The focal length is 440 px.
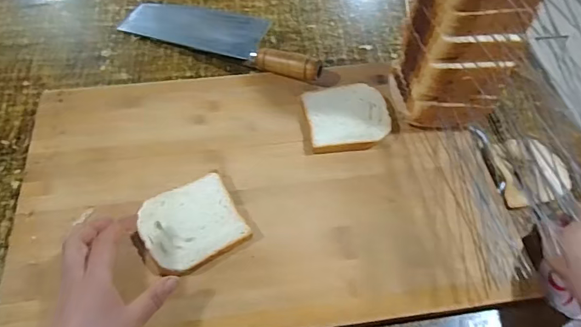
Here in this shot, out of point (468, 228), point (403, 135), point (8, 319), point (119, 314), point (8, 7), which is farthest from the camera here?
point (8, 7)

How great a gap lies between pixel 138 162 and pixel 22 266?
16.1 cm

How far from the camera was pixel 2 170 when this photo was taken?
53.1 cm

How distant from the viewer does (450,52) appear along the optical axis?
46.5 centimetres

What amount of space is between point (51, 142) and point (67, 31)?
0.227 meters

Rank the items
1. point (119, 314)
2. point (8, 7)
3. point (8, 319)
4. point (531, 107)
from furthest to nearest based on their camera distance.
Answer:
point (8, 7)
point (531, 107)
point (8, 319)
point (119, 314)

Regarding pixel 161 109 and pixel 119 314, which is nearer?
pixel 119 314

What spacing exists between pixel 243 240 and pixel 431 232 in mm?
204

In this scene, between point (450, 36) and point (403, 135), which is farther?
point (403, 135)

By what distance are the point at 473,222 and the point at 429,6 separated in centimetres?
24.0

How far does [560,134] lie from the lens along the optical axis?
58.2 centimetres

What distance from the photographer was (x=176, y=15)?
0.682 metres

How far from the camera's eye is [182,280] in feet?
1.420

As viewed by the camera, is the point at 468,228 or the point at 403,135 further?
the point at 403,135

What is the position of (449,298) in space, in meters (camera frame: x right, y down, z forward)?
(0.159, 0.135, 0.442)

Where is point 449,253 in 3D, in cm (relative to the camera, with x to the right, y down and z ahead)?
(16.8, 9.6, 46.9)

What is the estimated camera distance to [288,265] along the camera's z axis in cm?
45.7

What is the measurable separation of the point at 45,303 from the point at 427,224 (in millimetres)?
402

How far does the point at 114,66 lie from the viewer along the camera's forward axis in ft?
2.061

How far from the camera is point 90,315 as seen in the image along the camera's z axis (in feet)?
1.191

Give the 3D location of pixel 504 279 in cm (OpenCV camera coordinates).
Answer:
(21.9, 11.8, 45.4)

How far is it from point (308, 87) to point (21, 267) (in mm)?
396

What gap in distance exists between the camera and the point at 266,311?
0.434m
